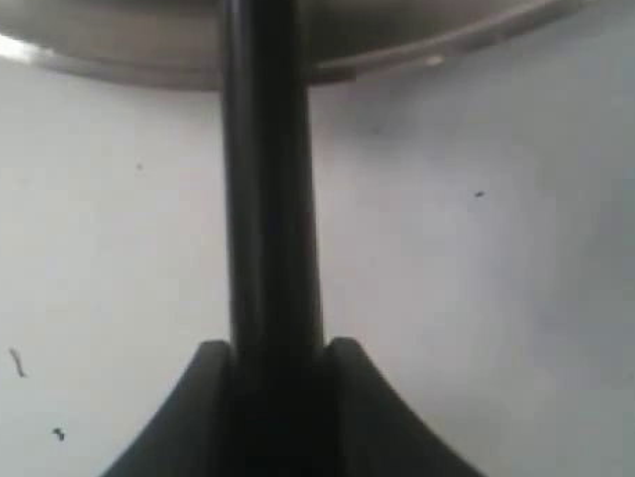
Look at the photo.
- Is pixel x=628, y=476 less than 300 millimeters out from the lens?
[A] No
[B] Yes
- [B] Yes
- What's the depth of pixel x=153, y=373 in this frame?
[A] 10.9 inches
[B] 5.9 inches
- [B] 5.9 inches
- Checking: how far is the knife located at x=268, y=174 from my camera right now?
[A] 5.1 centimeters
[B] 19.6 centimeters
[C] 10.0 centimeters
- [C] 10.0 centimeters
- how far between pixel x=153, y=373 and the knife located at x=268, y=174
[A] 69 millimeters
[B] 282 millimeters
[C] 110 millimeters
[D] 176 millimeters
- [A] 69 millimeters
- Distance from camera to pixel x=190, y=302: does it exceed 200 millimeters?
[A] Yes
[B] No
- [B] No
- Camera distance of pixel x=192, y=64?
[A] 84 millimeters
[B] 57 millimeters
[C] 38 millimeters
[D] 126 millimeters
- [D] 126 millimeters
